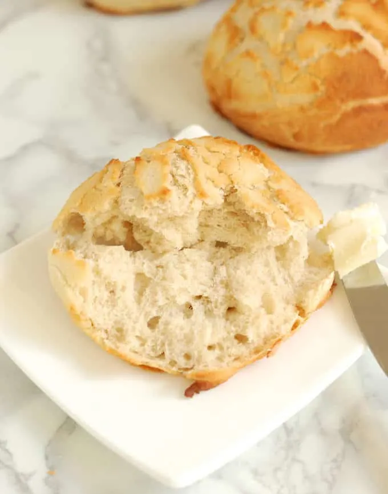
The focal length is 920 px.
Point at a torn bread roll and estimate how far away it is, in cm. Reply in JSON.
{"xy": [190, 257], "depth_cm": 34.7}
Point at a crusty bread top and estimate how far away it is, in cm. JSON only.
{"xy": [188, 191], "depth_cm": 34.2}
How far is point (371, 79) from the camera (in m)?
0.402
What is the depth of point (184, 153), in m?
0.350
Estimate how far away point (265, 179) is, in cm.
35.2
